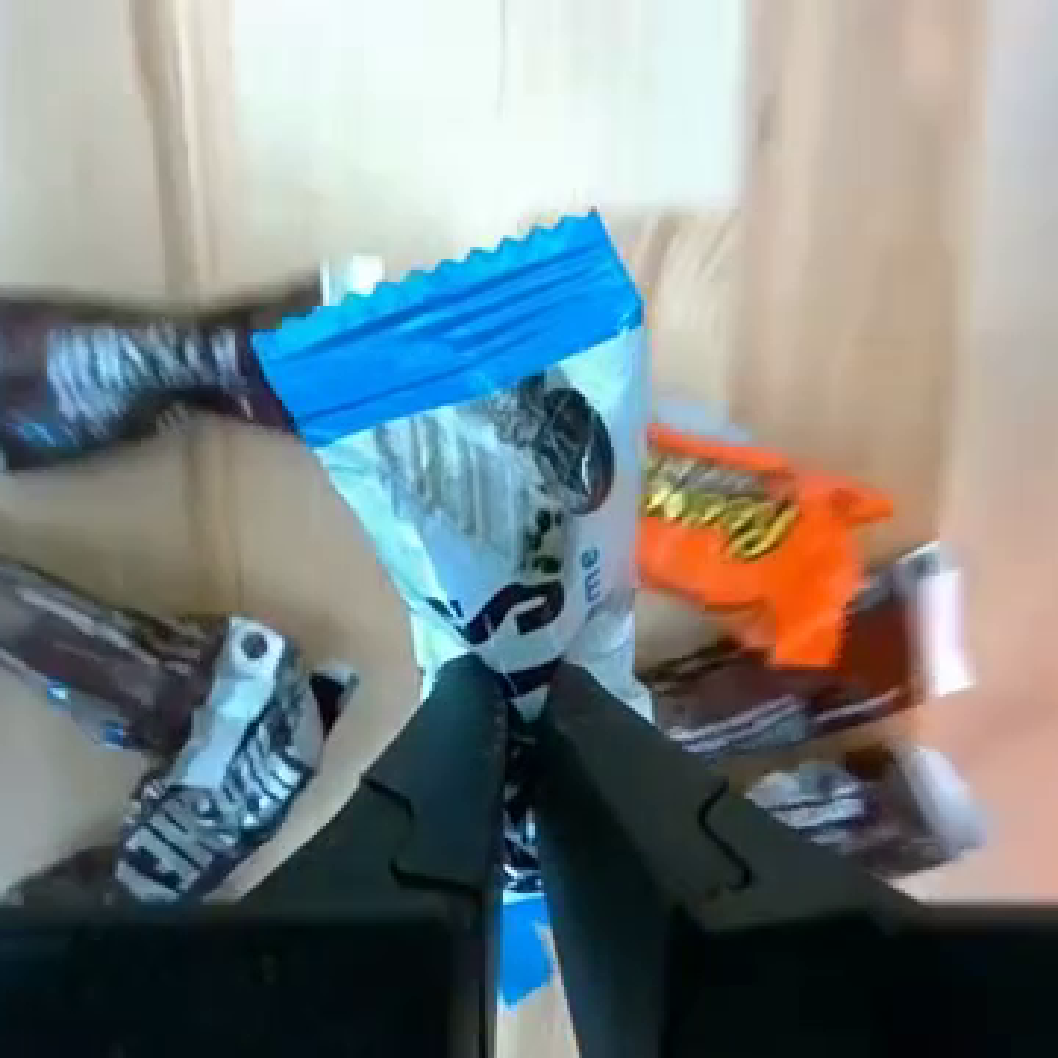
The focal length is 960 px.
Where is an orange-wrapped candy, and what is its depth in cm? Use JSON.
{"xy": [753, 518], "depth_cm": 16.1}
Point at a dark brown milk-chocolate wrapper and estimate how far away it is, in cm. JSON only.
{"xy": [74, 368], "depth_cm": 15.4}
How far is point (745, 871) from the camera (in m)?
0.062
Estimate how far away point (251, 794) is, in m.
0.169
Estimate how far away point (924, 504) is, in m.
0.185
